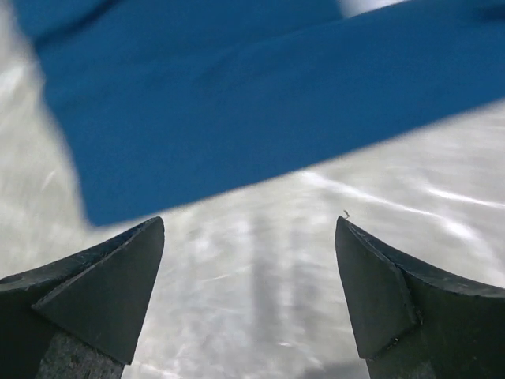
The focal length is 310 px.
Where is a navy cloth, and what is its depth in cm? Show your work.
Location: (183, 102)
Edges: (53, 112), (457, 112)
Span in pixels = 457 - 53 = 404 px
Real span: about 33.7 cm
Depth = focal length * real span / span in pixels = 310 * 33.7 / 404 = 25.9 cm
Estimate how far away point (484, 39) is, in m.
0.239
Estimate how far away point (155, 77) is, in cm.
25.3
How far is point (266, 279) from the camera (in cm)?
28.1
